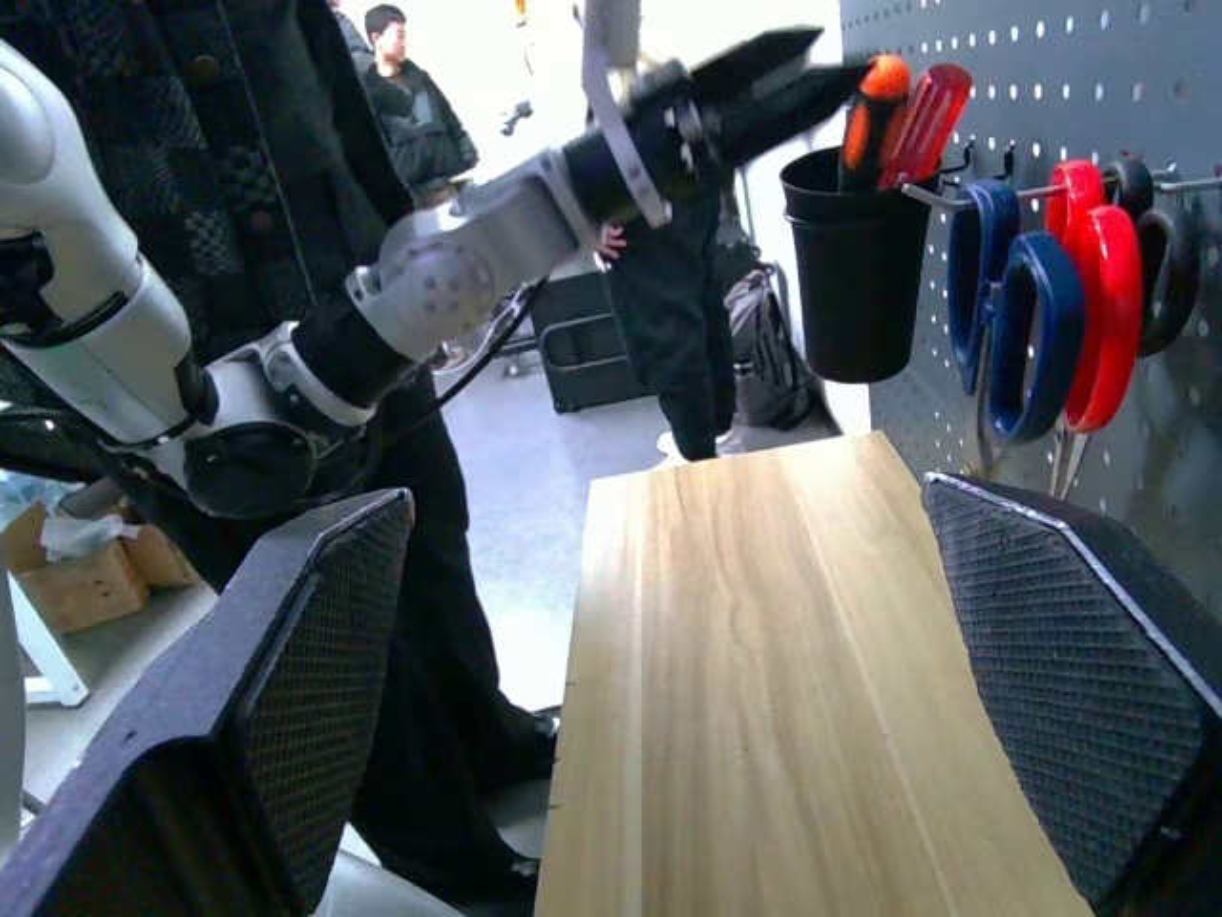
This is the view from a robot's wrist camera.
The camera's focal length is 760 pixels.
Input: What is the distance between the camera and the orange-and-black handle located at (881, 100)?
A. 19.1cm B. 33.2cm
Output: B
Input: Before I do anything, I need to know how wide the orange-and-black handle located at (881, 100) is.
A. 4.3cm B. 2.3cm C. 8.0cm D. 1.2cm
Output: B
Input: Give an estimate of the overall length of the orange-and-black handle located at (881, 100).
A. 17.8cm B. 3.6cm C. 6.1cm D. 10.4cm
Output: C
